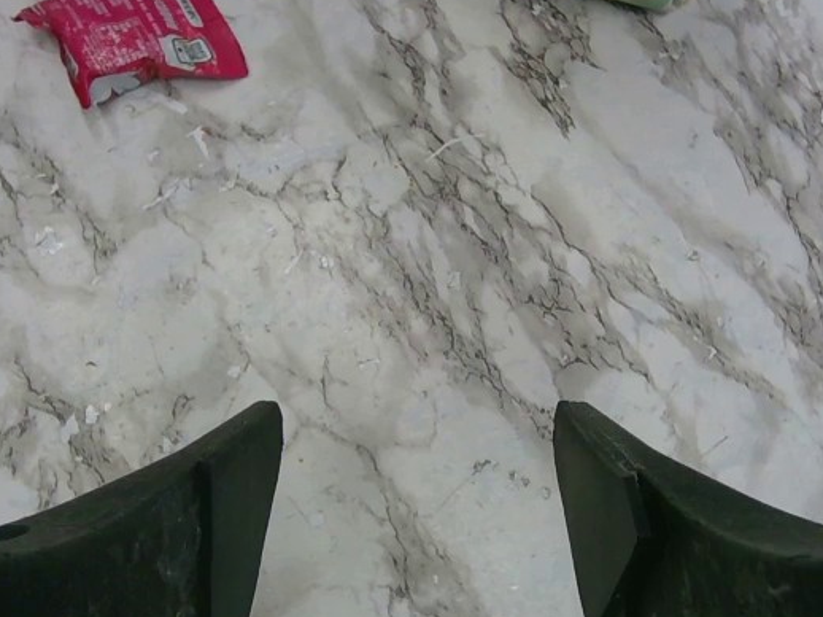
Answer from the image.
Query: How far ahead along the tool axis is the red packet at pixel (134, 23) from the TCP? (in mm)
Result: 255mm.
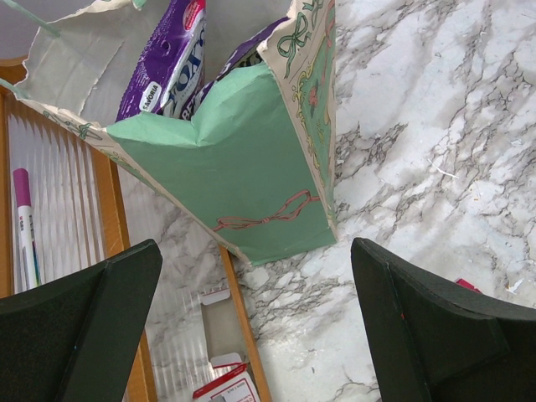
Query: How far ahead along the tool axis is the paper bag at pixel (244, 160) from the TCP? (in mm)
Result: 71mm.
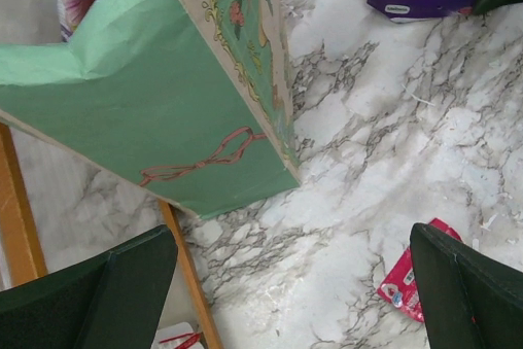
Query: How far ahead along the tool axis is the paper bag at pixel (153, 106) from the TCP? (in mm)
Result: 88mm.
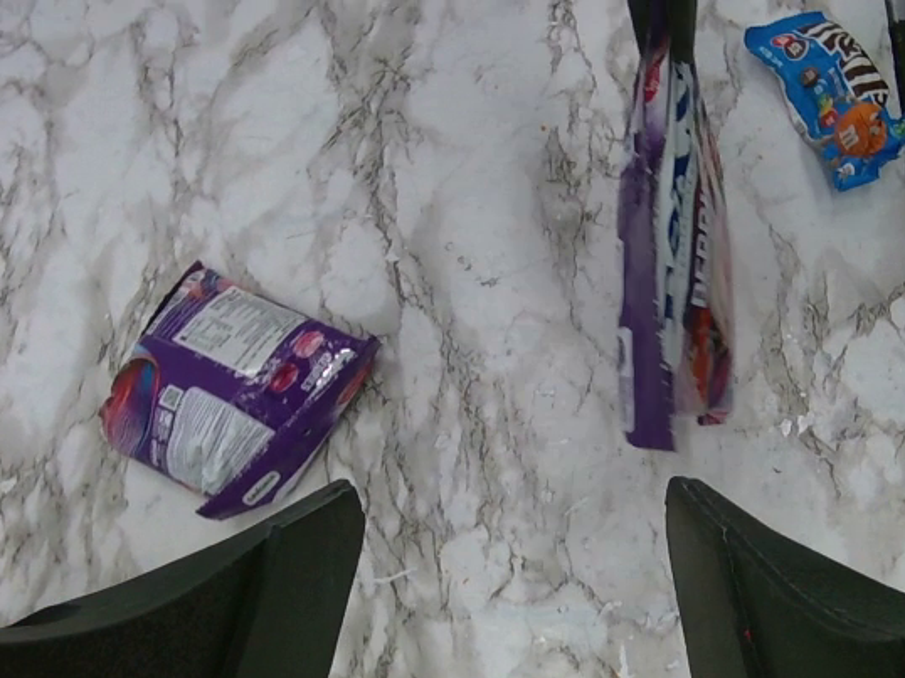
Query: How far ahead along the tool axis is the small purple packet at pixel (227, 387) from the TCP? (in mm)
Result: 159mm.
